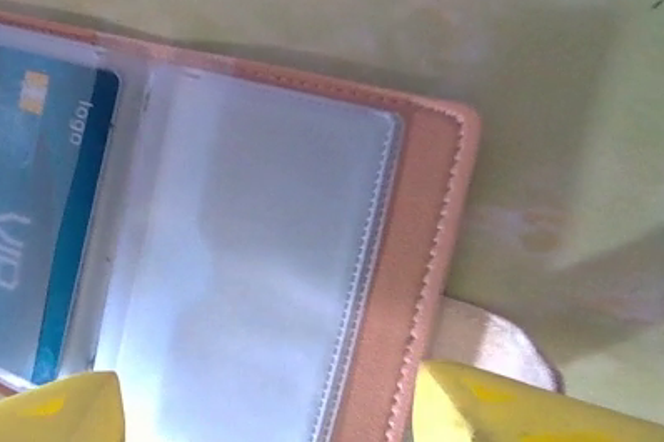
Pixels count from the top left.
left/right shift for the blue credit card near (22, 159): left 6.7cm
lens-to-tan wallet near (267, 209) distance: 15.3cm
